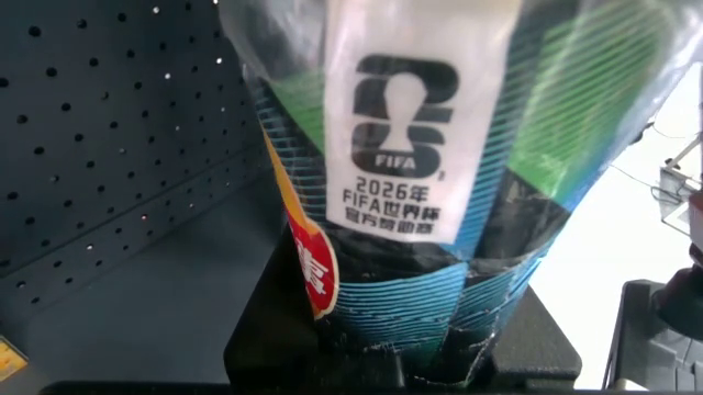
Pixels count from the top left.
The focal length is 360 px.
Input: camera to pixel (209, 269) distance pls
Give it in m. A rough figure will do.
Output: 0.35
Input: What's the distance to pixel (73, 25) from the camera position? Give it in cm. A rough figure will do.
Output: 21
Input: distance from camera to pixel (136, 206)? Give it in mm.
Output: 323
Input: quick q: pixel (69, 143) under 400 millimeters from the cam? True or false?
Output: True.
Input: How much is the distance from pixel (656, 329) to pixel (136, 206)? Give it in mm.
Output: 666
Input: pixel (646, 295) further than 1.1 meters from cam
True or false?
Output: False.
